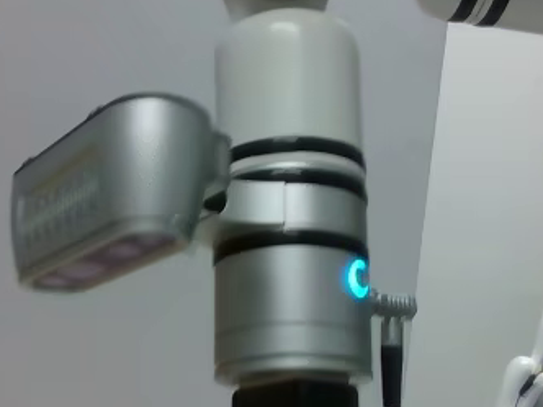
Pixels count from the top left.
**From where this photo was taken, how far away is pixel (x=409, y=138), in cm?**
85.3 centimetres

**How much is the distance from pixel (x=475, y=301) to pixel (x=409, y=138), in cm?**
158.4 centimetres

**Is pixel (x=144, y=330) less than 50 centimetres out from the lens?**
no

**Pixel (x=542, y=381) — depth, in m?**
1.835 metres

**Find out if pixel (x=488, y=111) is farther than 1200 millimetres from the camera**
yes

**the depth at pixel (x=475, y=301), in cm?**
237.0 centimetres

